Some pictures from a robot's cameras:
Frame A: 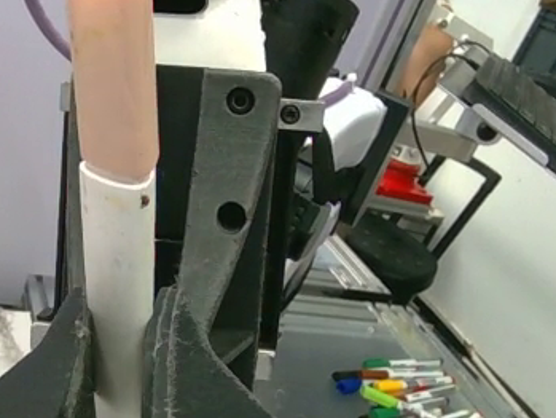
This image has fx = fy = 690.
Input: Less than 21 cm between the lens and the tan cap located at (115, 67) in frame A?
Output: yep
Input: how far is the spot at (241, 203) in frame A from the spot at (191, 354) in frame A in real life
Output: 8.3 cm
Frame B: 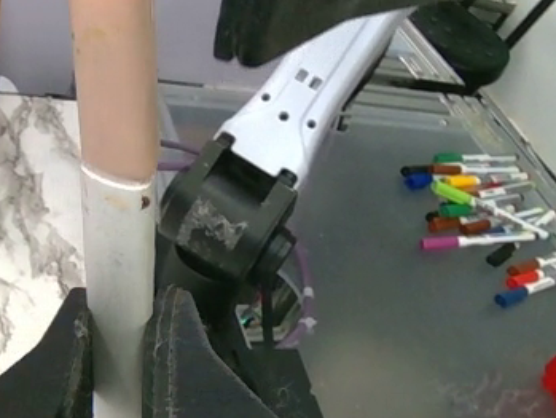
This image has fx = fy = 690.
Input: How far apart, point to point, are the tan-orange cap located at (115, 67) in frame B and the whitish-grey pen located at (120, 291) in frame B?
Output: 4.0 cm
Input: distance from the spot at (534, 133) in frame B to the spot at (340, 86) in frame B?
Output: 245.3 cm
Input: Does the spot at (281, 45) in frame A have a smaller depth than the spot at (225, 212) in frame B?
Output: yep
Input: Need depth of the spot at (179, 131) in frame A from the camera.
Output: 19.4 cm
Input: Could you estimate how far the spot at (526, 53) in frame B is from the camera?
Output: 277.5 cm
